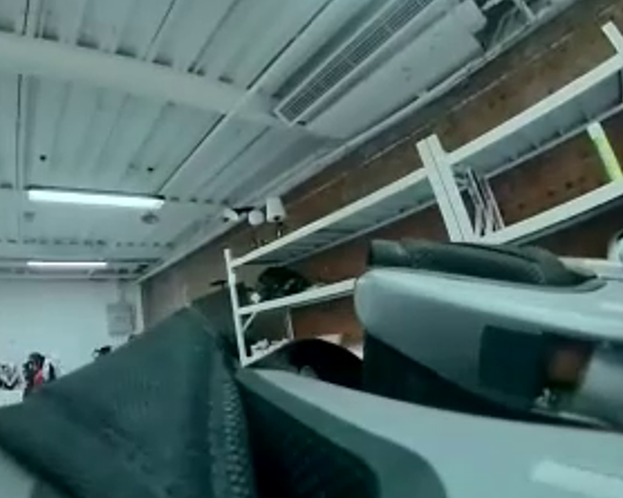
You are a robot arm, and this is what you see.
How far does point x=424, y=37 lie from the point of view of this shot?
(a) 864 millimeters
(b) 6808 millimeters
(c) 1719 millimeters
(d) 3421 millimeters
c
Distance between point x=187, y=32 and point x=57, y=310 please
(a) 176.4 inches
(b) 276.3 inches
a
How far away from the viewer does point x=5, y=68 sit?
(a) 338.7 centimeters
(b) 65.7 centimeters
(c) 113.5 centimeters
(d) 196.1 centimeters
c
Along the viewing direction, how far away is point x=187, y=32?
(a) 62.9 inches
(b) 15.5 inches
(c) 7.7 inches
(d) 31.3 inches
a
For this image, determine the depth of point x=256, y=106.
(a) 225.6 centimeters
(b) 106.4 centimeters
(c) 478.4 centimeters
a
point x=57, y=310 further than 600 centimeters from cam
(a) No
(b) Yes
a
